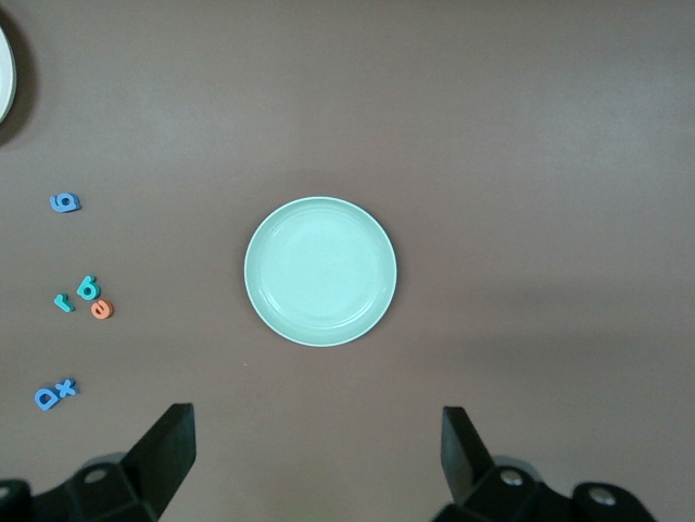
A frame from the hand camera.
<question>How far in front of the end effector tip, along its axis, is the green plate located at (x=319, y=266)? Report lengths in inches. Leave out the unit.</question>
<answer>16.0</answer>
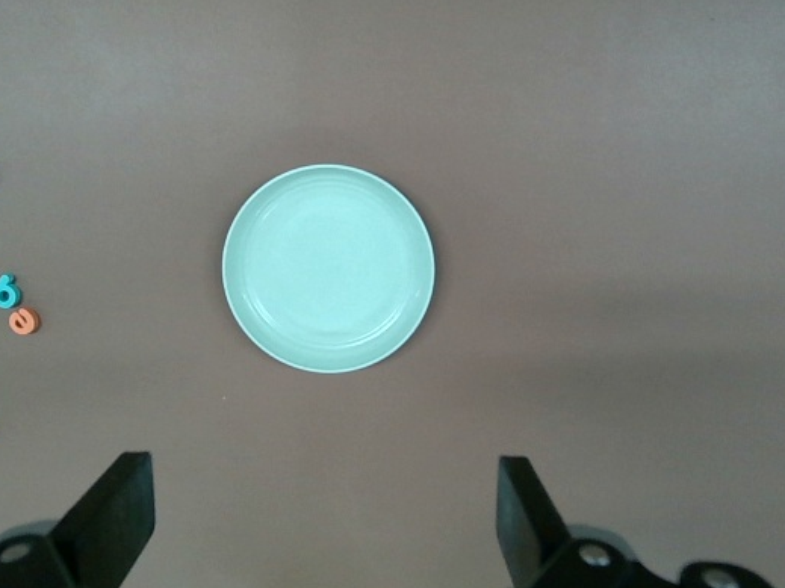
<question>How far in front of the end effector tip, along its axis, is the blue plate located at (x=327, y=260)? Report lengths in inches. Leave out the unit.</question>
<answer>16.0</answer>
